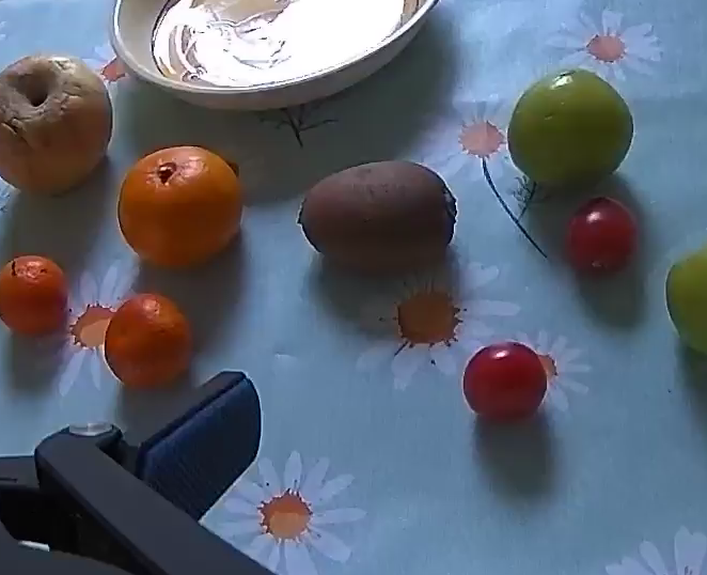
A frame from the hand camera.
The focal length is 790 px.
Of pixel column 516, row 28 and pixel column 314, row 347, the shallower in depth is pixel column 314, row 347.
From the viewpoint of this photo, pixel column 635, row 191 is thirty-five centimetres away.
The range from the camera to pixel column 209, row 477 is twelve centimetres.
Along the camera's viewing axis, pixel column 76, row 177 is thirty-nine centimetres out.
